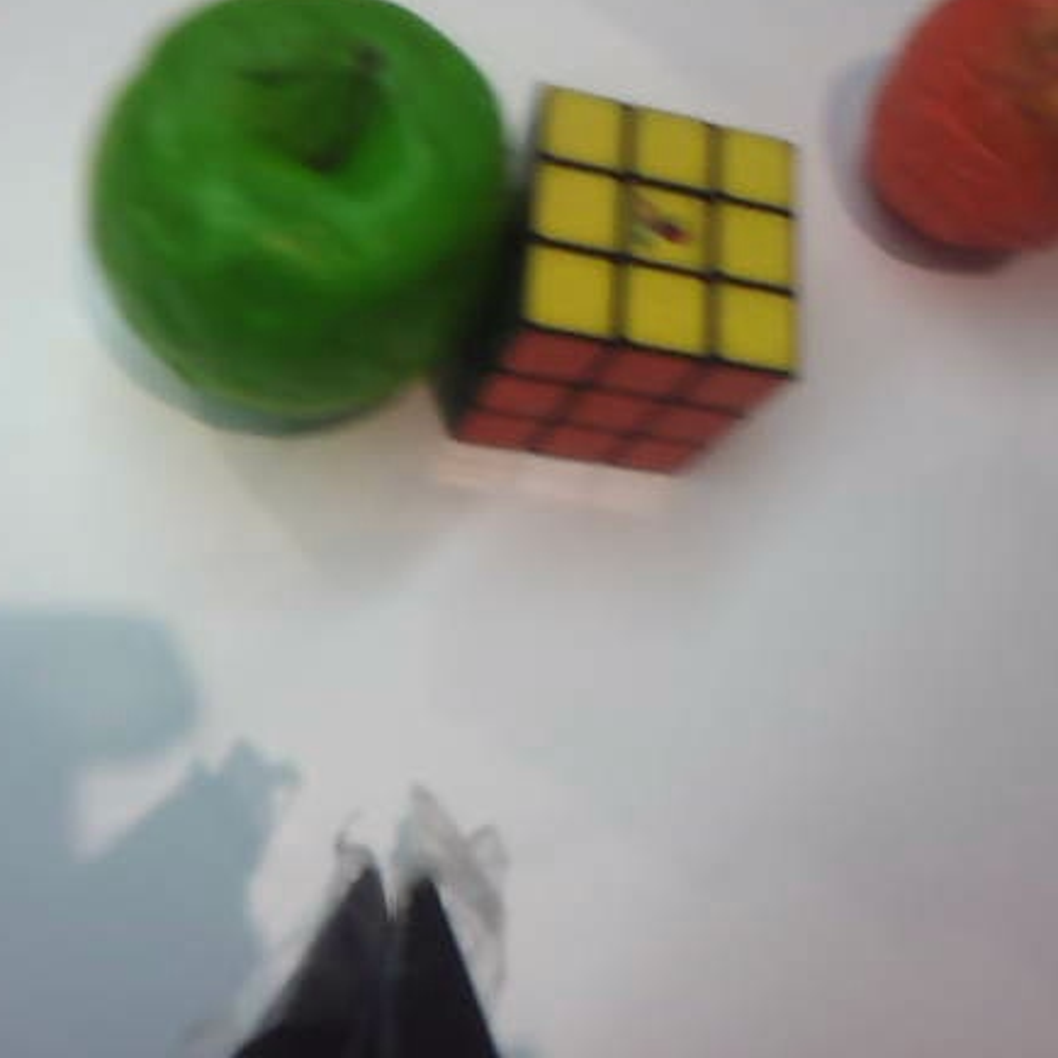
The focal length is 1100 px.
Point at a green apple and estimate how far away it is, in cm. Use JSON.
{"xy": [300, 169], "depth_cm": 19.0}
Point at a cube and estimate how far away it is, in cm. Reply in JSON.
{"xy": [636, 327], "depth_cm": 20.6}
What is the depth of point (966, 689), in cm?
26.7
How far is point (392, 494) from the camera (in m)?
0.244
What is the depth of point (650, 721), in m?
0.243
